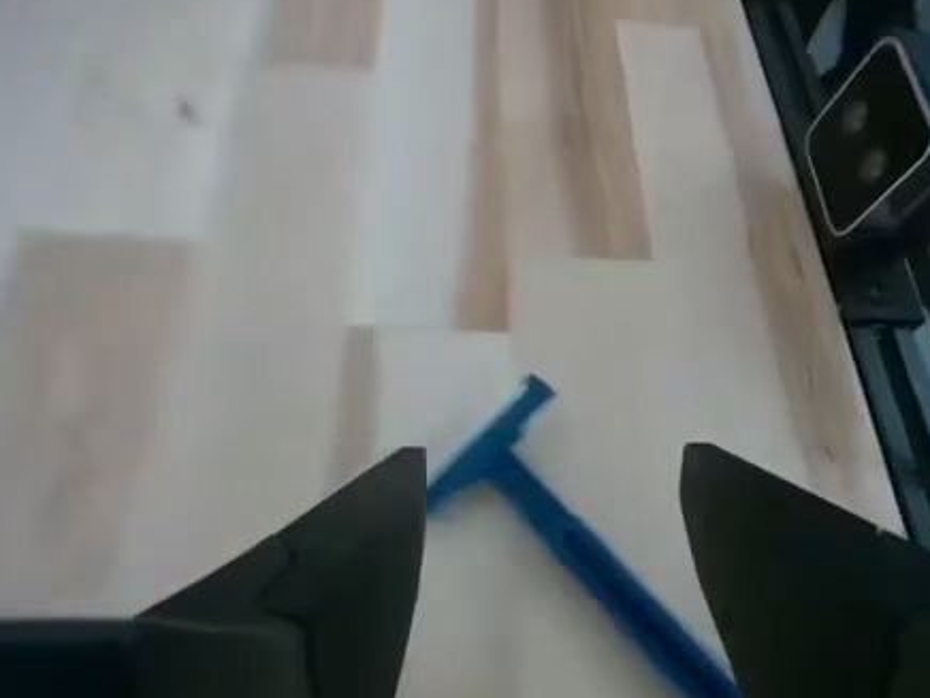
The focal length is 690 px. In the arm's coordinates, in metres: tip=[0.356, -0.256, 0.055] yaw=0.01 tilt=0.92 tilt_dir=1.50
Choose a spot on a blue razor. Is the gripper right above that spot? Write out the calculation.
Blue razor: at (547, 526)
Spot straight below the gripper: (512, 575)
Error right in the image ≈ 0.007 m
Error up in the image ≈ 0.010 m
Image right, in the arm's axes = (cos(yaw), sin(yaw)) = (cos(0.01), sin(0.01)) = (1.000, 0.010)
Image up, in the arm's axes = (-sin(yaw), cos(yaw)) = (-0.010, 1.000)
Move = error right * image right + error up * image up = 0.007 * (1.000, 0.010) + 0.010 * (-0.010, 1.000) = (0.007, 0.010) m
Goal = tip + move = (0.356, -0.256) + (0.007, 0.010) = (0.363, -0.246) m
Distance to move = sqrt(0.007^2 + 0.010^2) = 0.012 m
Lined up (within 0.02 m)? 0.012 < 0.02, so yes
